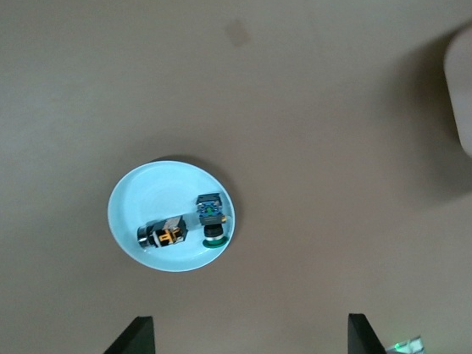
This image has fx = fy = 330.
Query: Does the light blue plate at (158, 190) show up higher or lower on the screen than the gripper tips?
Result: Higher
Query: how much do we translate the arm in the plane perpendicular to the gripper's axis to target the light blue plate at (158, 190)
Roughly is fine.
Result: Left 16 centimeters and up 4 centimeters
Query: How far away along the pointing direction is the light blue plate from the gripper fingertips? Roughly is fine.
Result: ~33 centimeters
